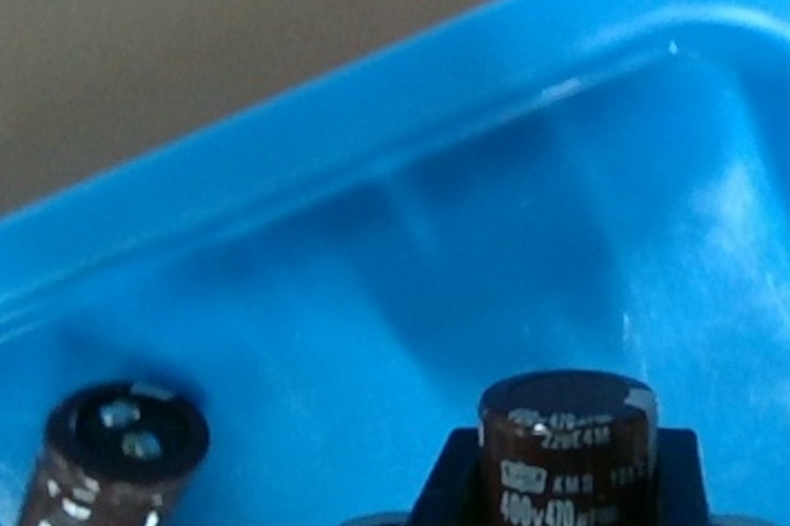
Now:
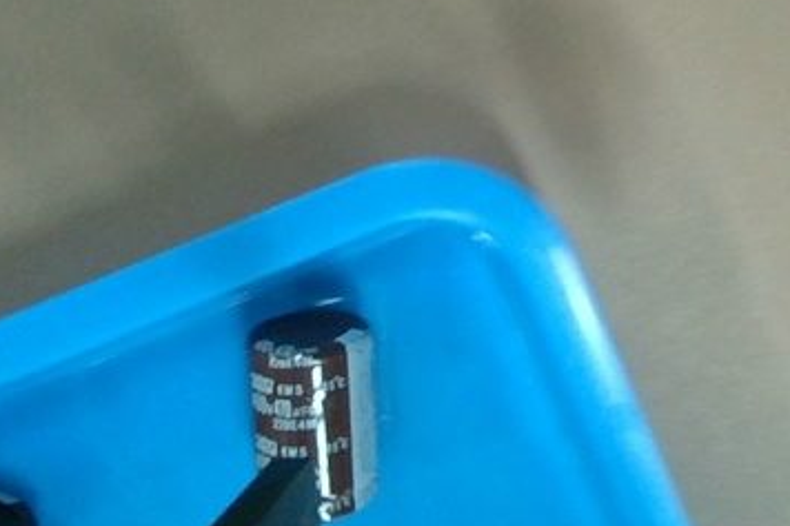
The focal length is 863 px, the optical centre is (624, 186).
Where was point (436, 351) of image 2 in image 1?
[678, 219]
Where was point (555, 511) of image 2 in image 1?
out of view
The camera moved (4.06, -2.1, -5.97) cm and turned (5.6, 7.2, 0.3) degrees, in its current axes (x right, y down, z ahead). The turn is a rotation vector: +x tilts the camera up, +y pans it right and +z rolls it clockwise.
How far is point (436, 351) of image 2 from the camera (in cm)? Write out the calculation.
In image 1: (678, 219)
Lens distortion: small
Corrected for the turn = (678, 219) rotated by (-5.6, -7.2, -0.3) degrees = (570, 304)
Disparity in x = 570 − 436 = 134 px
Pixels from centre = 570 − 624 = -54 px
Depth = (focal length × move right − pixels from centre × move ahead) / disparity = (863 × 4.06 − (-54) × (-5.97)) / 134 = (3503.78 − 322.38) / 134 = 3181.4 / 134 = 23.7 cm
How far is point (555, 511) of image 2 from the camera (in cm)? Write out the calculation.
In image 1: out of view, so can't triangulate
Depth by eye ≈ 25.3 cm
